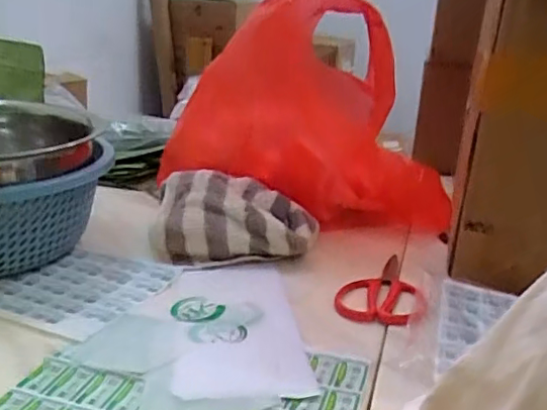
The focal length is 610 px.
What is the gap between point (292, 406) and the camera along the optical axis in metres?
0.485

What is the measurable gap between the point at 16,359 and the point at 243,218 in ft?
0.940

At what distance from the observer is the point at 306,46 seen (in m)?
0.770

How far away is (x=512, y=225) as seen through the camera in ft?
2.153

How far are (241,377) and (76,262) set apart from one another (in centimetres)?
29.9

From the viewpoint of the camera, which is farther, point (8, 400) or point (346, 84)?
point (346, 84)

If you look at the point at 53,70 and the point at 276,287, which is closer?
the point at 276,287

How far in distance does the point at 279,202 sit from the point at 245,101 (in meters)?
0.189

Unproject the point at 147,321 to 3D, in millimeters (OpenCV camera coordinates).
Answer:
(-123, 114, 599)

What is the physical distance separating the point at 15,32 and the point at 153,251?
4.440 ft

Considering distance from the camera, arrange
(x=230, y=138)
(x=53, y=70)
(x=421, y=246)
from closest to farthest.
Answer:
(x=421, y=246) → (x=230, y=138) → (x=53, y=70)

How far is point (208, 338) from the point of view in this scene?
22.40 inches

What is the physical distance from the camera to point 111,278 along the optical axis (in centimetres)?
68.0

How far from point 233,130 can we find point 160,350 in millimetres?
451

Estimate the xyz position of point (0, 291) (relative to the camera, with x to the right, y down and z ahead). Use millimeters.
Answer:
(-284, 90, 645)

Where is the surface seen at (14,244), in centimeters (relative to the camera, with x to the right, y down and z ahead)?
(-26.9, 4.2, 64.4)

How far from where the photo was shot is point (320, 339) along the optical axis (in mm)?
589

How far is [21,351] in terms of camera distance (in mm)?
546

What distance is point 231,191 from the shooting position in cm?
73.8

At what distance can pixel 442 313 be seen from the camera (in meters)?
0.599

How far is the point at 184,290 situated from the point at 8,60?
43.7 cm

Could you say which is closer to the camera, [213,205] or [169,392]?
[169,392]

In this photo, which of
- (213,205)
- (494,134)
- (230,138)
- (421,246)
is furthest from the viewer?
(230,138)
